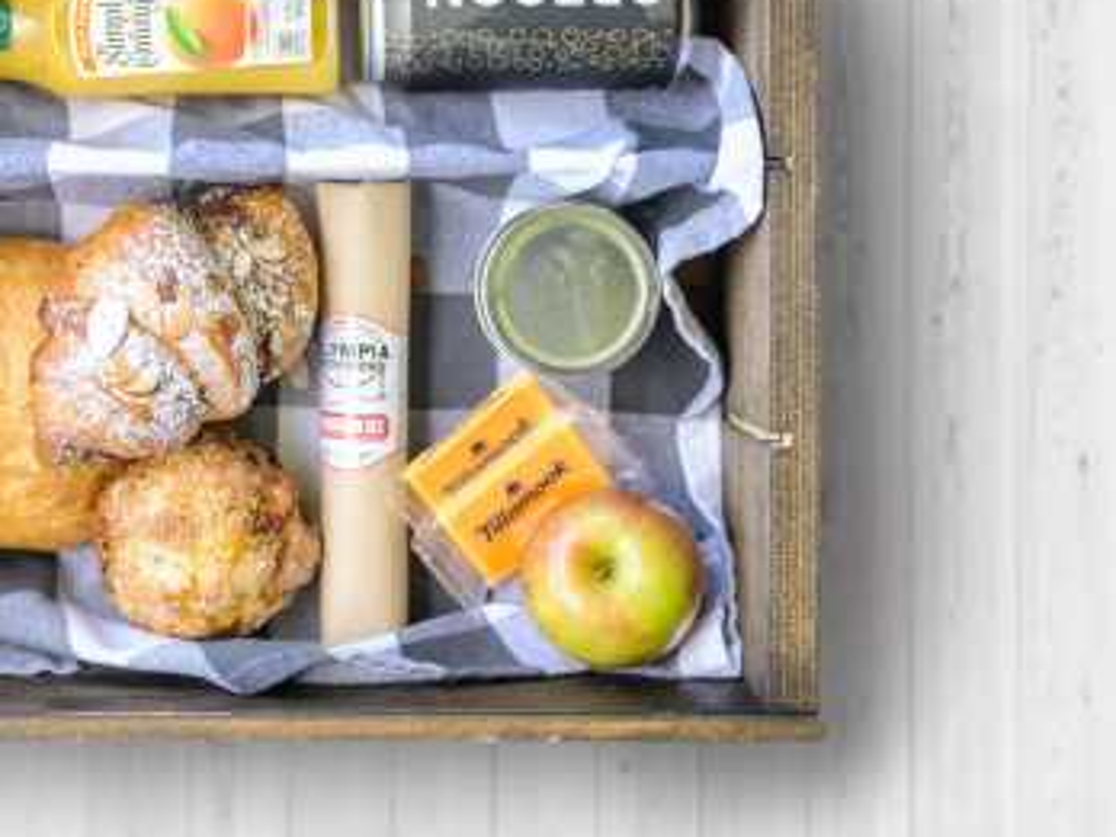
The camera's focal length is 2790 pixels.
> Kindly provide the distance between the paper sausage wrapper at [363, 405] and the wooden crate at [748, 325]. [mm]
152 mm
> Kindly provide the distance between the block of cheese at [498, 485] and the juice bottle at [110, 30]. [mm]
234 mm
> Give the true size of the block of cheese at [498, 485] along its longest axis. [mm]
84 mm
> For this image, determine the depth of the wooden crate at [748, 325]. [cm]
108.1 cm
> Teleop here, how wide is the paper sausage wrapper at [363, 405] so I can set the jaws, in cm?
3.3 cm
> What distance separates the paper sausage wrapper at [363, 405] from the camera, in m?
1.085 m
